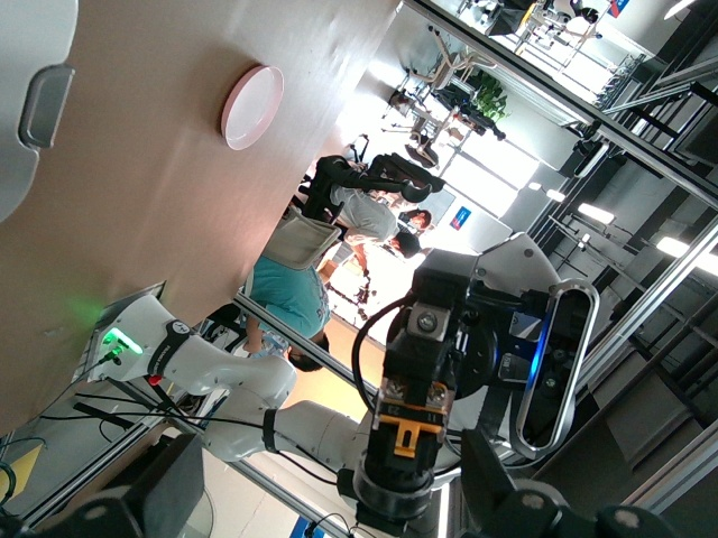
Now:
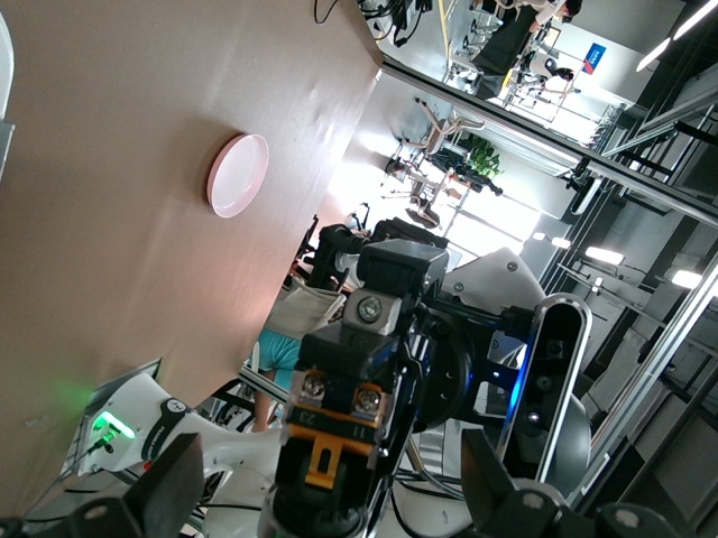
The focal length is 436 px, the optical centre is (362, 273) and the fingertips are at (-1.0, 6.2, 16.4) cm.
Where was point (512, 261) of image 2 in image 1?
[528, 248]
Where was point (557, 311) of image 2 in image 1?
[570, 295]
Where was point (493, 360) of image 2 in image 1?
[513, 334]
